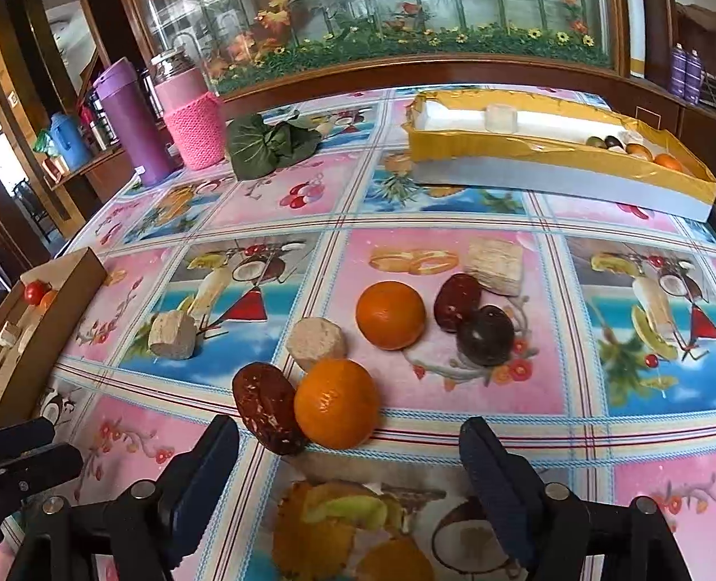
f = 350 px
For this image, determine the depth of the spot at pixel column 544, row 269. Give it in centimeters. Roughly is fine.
The camera is 18cm from the spot at pixel column 544, row 269.
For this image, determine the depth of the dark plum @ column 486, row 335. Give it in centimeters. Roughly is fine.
The camera is 14cm from the dark plum @ column 486, row 335.
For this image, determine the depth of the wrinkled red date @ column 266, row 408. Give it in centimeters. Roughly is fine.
The camera is 13cm from the wrinkled red date @ column 266, row 408.
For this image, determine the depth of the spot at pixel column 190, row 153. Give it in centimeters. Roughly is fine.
The camera is 41cm from the spot at pixel column 190, row 153.
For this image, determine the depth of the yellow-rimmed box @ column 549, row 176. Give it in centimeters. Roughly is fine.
The camera is 22cm from the yellow-rimmed box @ column 549, row 176.
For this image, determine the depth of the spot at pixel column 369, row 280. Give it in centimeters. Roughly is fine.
The camera is 20cm from the spot at pixel column 369, row 280.
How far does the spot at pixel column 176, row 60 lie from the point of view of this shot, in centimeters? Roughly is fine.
Somewhere near 33cm.
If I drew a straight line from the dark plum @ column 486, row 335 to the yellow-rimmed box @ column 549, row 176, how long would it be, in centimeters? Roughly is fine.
17cm
